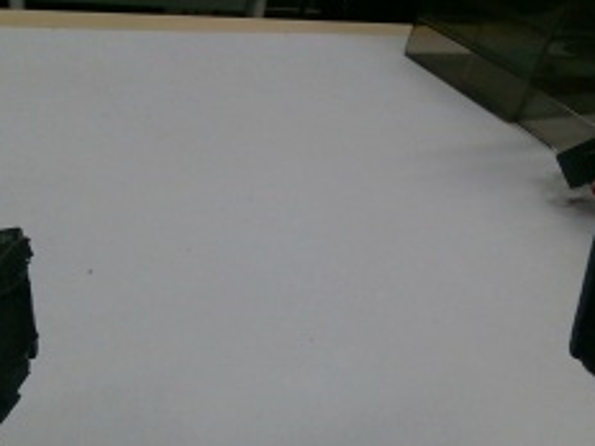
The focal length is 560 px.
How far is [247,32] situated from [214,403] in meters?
0.39

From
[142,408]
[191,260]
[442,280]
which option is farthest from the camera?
[442,280]

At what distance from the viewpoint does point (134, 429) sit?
0.16m

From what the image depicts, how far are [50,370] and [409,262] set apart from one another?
0.17 metres

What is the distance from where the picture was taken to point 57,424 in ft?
0.52

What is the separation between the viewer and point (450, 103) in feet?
1.54

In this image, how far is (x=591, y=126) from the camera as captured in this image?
40.9cm

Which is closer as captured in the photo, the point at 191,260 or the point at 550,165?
the point at 191,260

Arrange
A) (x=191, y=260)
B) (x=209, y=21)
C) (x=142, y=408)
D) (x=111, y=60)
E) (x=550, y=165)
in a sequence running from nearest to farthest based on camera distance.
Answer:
1. (x=142, y=408)
2. (x=191, y=260)
3. (x=111, y=60)
4. (x=550, y=165)
5. (x=209, y=21)

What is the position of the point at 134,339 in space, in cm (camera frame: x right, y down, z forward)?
(-5.7, 4.1, 19.1)

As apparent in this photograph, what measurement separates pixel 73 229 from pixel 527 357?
197mm

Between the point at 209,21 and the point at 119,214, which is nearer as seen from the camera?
the point at 119,214

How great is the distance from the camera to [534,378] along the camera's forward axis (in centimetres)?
22.6

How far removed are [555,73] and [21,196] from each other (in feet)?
1.29

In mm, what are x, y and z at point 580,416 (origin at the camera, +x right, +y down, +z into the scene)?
(108, 74, 215)

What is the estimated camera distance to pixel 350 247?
0.877ft

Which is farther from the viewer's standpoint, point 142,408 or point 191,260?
point 191,260

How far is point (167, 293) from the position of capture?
21.2cm

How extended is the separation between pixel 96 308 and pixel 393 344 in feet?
0.38

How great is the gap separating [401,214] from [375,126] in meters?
0.11

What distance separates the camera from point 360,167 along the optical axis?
0.34 metres

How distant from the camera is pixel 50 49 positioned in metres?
0.37

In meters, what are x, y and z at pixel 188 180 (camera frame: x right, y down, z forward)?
(-0.056, -0.021, 0.280)
